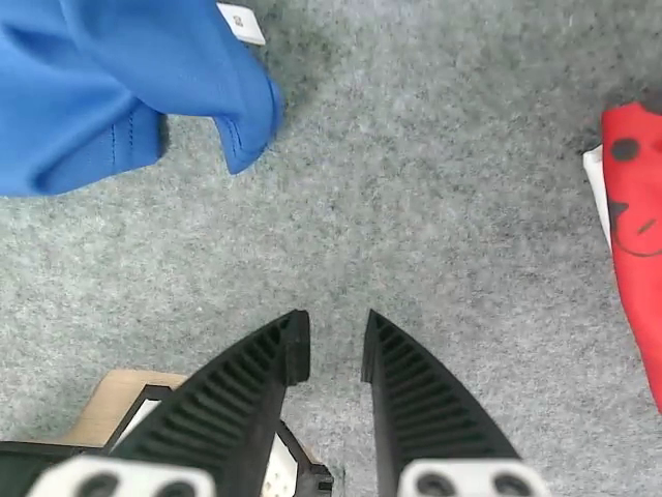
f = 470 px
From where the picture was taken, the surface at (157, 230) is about 22.2 centimetres away.
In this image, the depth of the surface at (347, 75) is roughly 19.3 centimetres.
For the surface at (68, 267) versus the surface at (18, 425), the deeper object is the surface at (18, 425).
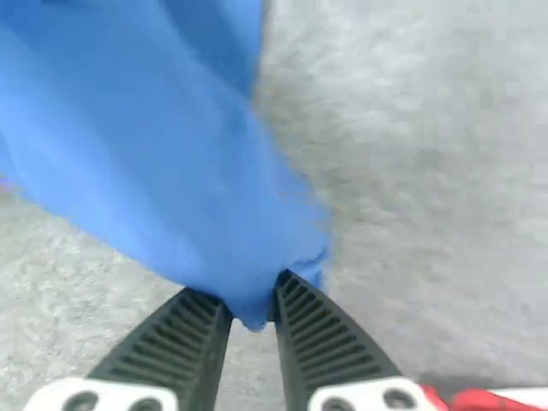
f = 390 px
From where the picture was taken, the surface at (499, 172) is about 27.4 centimetres away.
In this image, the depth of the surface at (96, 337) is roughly 25.5 centimetres.
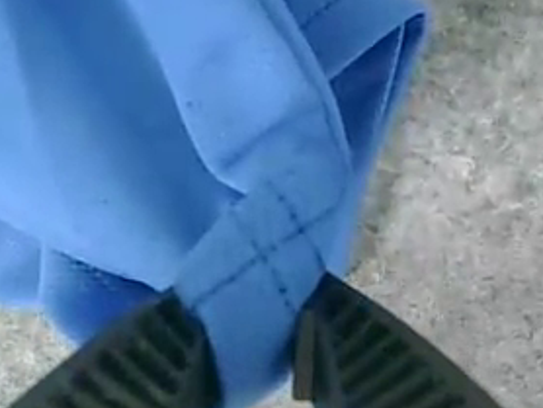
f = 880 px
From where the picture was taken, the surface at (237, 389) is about 12.4 centimetres away.
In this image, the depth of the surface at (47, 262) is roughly 18.3 centimetres.
